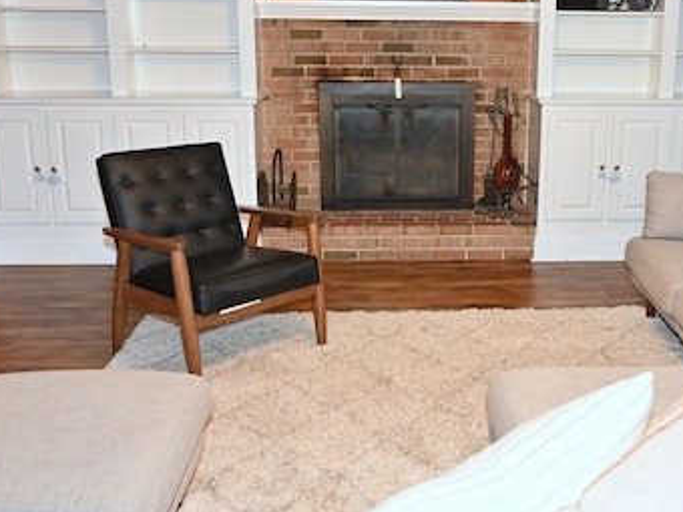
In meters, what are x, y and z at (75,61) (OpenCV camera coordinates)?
(-1.65, -1.22, 5.27)

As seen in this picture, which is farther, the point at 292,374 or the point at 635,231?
the point at 635,231

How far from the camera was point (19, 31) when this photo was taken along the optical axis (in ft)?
17.1

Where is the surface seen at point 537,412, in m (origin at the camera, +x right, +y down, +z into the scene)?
(0.50, 0.40, 2.09)

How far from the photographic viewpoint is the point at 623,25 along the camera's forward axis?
515 cm

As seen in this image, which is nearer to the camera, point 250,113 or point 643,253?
point 643,253

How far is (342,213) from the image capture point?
519 centimetres

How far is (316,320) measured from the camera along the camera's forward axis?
3.71 metres

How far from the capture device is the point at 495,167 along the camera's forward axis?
5234 millimetres

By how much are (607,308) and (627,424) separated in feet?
9.96

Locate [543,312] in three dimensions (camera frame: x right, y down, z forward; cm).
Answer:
(101, 28, 408)

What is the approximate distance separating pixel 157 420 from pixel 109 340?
1.89m

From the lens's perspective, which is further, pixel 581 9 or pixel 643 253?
pixel 581 9

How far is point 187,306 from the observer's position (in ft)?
10.8

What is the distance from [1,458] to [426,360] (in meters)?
1.95

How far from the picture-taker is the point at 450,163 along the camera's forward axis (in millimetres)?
5299

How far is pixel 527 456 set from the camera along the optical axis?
123 cm

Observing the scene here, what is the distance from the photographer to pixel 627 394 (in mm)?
1238

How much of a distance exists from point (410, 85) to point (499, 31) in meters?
0.67

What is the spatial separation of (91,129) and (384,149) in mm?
1759

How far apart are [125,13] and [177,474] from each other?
3.67 meters
